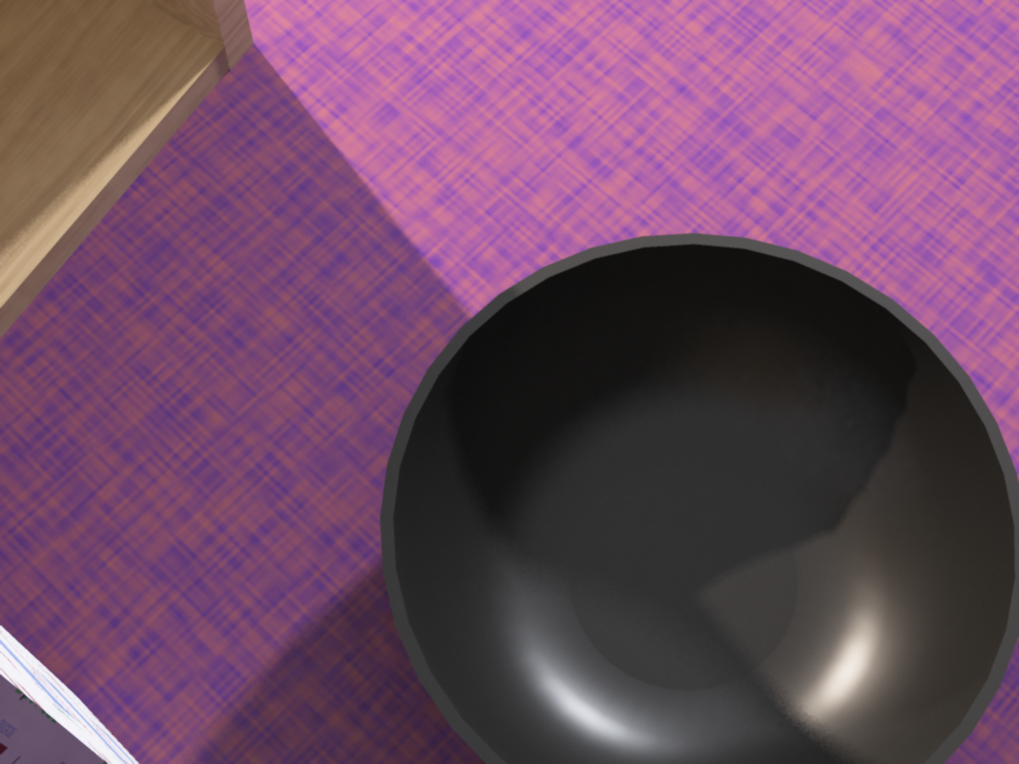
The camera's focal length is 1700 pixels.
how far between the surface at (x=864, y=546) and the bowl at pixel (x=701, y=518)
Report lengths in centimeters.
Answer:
I'd say 4.1 cm.
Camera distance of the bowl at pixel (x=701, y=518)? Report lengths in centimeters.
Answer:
43.1 cm.
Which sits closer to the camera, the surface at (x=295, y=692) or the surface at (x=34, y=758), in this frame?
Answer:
That would be the surface at (x=34, y=758).
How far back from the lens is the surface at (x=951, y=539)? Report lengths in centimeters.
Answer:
40.6 cm.
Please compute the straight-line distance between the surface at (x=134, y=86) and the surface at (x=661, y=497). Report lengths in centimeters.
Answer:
~18.4 cm
